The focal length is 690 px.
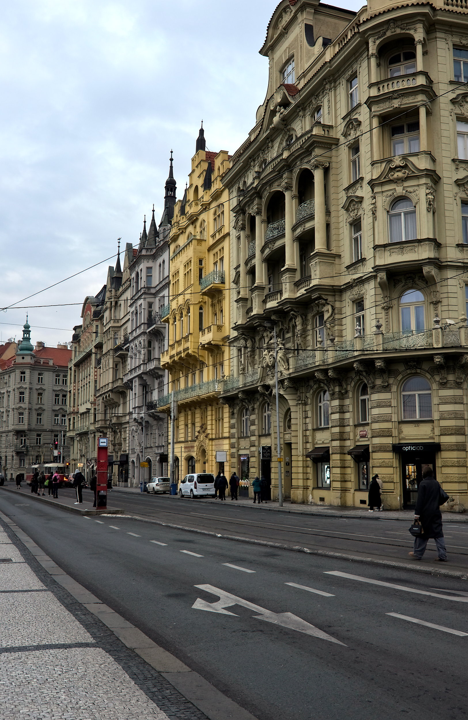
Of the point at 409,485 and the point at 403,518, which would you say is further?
the point at 409,485

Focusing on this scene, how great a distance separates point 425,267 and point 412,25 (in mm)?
11274

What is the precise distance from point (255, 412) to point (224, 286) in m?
11.5

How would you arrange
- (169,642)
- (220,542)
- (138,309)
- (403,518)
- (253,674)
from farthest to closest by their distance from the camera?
(138,309) > (403,518) > (220,542) > (169,642) > (253,674)

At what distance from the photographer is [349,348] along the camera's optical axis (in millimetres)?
32344

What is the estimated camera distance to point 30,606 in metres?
8.25

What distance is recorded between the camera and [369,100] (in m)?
31.4

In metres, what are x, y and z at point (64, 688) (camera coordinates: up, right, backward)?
(-2.39, -1.23, -5.04)

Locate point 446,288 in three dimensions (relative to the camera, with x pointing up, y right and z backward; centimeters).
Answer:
(304, 906, -2947)

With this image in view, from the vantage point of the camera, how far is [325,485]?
35156mm

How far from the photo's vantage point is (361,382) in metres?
32.1

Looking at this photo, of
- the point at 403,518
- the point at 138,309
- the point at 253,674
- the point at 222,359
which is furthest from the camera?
the point at 138,309

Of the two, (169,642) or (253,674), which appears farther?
(169,642)

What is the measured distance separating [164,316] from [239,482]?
24.8 m

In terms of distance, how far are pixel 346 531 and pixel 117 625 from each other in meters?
12.7

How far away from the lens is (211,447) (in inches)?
2069

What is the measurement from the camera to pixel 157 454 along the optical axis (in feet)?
222

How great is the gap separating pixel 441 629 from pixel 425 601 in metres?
1.48

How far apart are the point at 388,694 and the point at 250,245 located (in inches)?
1613

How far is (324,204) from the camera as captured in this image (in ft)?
116

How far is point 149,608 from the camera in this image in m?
8.63

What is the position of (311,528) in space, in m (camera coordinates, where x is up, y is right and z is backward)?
(-4.94, 2.28, -20.23)

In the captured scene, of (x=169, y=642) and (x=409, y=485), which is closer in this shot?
(x=169, y=642)
